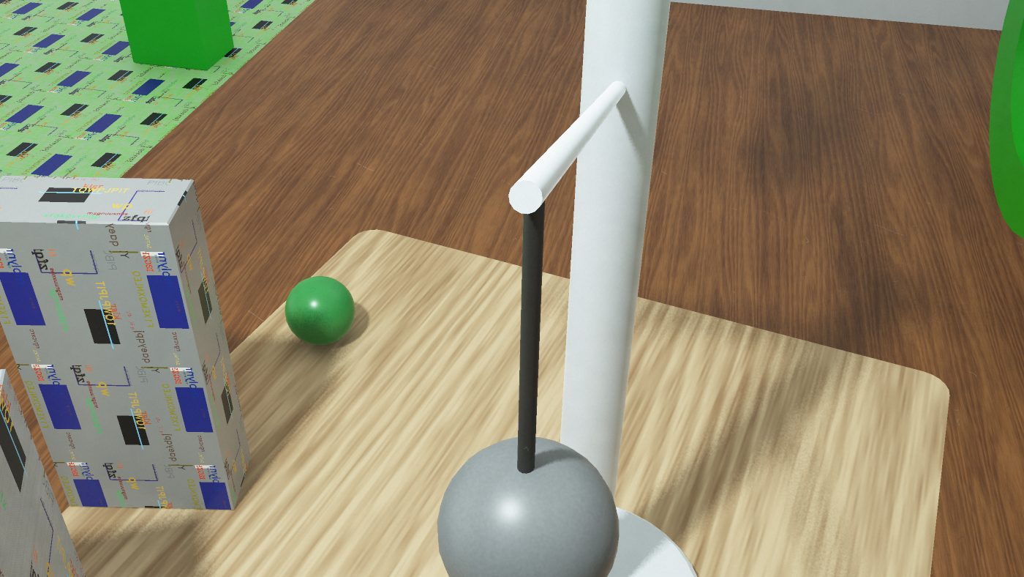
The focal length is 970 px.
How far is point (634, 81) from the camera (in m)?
0.298
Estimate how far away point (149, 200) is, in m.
0.429
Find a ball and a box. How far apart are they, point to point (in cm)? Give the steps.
Ball: at (528, 515), depth ≈ 17.9 cm
Box: at (121, 340), depth ≈ 45.3 cm
Offset in the image plane ≈ 18.6 cm
Depth offset = 45.3 - 17.9 = 27.4 cm
Straight-line distance = √(offset in the image plane² + depth offset²) = √(18.6² + 27.4²) = 33.1 cm
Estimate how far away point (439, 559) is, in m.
0.497
